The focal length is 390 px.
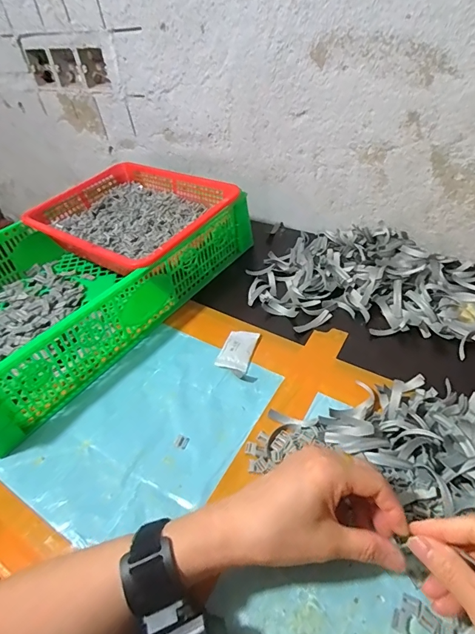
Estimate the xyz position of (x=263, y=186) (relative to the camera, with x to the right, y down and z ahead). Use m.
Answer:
(0.047, -0.234, 0.683)

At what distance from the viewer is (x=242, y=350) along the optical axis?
19.64 inches

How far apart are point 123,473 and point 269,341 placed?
0.734 ft

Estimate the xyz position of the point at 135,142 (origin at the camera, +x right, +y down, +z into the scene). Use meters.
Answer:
(-0.214, -0.369, 0.812)

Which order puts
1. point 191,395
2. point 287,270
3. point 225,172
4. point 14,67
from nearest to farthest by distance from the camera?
point 191,395, point 287,270, point 225,172, point 14,67

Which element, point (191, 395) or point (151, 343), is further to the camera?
point (151, 343)

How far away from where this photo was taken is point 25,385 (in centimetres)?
43.7

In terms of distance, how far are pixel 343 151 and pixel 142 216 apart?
34.8 cm

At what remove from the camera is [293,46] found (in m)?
0.515

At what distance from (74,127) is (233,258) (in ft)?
1.796

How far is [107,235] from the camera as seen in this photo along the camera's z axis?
655mm

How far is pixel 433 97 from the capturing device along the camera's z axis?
0.462 metres

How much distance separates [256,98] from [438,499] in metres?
0.579

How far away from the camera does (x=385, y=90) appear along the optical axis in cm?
48.6

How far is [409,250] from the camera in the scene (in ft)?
1.794

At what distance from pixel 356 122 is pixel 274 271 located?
0.246 metres

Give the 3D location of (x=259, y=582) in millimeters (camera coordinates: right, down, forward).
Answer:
(18, 207, 324)

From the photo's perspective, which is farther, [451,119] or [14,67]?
[14,67]

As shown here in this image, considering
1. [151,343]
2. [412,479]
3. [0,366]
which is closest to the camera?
[412,479]

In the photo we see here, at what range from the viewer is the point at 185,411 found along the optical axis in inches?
17.65

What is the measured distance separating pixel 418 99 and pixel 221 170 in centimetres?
36.5

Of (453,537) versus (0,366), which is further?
(0,366)

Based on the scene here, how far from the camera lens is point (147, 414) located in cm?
45.0
